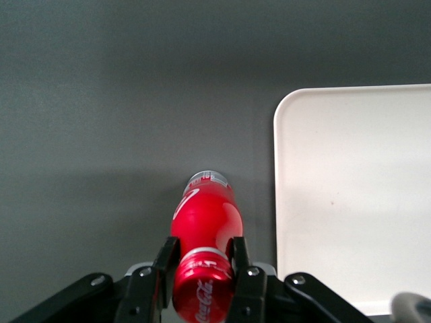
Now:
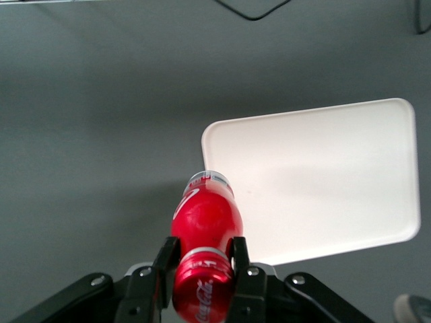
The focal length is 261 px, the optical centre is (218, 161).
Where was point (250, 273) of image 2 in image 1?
on the gripper
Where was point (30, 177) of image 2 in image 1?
[9, 149]
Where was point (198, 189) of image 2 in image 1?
moved
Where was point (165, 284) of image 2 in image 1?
on the gripper
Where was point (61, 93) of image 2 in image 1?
[67, 23]
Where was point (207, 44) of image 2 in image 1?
out of view
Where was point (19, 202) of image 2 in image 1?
out of view
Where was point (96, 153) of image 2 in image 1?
[111, 122]
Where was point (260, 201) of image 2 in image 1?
[347, 217]
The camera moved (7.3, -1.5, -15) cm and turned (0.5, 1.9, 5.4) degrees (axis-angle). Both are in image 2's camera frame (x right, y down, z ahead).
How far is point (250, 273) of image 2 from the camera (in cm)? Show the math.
Same point in image 1: it moves with the camera, so can't triangulate
Depth ~ 10.7 cm
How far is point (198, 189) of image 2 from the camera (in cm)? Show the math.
Same point in image 1: it moved, so can't triangulate
Depth ~ 19.7 cm
